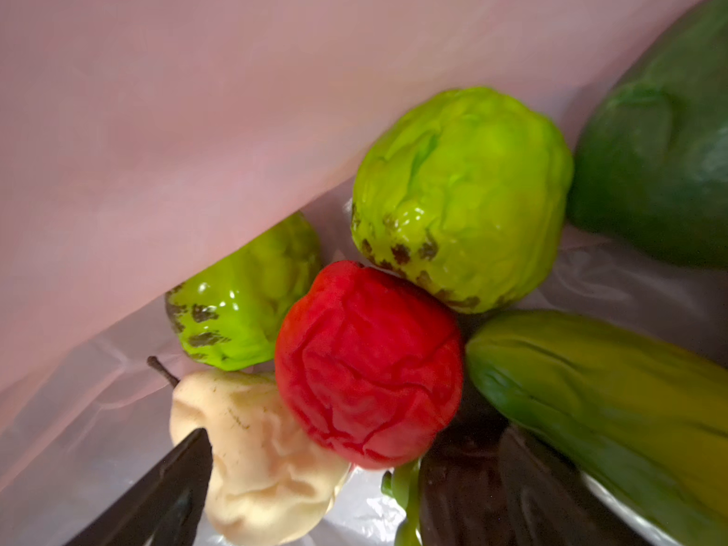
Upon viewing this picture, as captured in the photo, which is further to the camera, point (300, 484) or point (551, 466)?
point (300, 484)

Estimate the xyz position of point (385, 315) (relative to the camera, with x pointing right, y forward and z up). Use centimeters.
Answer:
(0.7, 10.5, -1.3)

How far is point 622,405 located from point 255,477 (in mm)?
125

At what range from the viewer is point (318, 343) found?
0.342 feet

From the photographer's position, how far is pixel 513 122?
0.319 feet

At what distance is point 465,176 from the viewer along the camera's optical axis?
96mm

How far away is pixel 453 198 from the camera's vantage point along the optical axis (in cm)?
9.6

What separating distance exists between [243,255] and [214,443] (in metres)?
0.07

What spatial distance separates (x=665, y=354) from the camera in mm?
93

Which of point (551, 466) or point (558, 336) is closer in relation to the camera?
point (551, 466)

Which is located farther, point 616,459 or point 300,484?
point 300,484

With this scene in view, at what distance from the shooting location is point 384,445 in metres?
0.10

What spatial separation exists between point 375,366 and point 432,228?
4.4 cm

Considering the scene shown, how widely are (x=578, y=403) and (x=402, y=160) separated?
0.09 metres

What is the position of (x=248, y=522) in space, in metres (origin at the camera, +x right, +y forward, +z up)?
(-0.044, 0.121, -0.089)

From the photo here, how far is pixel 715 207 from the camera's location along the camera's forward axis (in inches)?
3.16

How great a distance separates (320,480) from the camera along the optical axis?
12.6 cm

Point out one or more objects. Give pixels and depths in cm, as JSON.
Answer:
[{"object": "wrinkled red round fruit", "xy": [365, 366], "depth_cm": 10.1}, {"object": "beige pear", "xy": [258, 458], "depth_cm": 12.6}]
